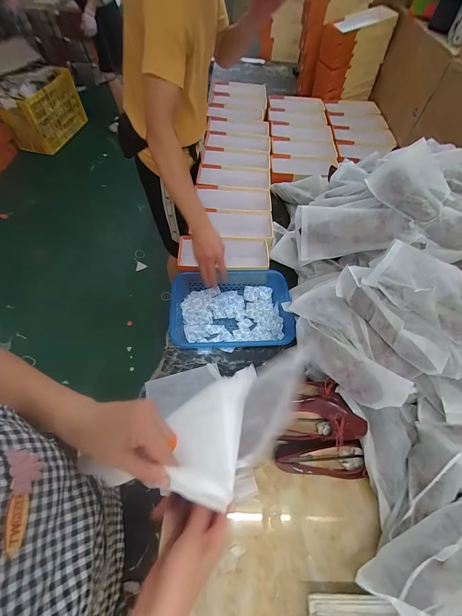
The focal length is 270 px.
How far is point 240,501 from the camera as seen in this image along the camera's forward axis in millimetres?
575

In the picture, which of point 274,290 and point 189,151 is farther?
point 189,151

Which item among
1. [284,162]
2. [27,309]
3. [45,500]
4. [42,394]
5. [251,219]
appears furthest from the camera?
[27,309]

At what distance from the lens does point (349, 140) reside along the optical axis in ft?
3.926

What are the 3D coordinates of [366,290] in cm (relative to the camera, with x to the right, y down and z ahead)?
(30.1, -3.9, 59.8)

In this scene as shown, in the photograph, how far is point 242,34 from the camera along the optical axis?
0.778m

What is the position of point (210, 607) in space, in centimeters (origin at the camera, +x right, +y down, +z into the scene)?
(-3.6, 53.6, 48.2)

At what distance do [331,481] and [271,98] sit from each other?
1.654 meters

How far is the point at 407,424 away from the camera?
22.92 inches

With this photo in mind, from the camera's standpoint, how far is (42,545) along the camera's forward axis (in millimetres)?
227

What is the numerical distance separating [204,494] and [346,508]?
467mm

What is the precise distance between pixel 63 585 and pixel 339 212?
76.8 centimetres

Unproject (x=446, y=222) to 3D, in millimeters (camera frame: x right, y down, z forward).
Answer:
(471, -188, 589)

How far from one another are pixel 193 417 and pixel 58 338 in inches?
93.17

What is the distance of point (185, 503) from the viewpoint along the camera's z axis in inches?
12.68

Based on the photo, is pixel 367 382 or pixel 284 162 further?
pixel 284 162

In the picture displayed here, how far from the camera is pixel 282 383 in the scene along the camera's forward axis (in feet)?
1.363

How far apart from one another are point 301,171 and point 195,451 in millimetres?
1163

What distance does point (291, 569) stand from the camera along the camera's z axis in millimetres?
518

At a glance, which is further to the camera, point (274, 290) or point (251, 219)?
point (251, 219)

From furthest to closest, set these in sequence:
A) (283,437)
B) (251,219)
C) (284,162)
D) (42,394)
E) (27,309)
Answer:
(27,309)
(284,162)
(251,219)
(283,437)
(42,394)

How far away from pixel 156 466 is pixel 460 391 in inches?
21.39

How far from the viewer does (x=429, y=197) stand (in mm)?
594
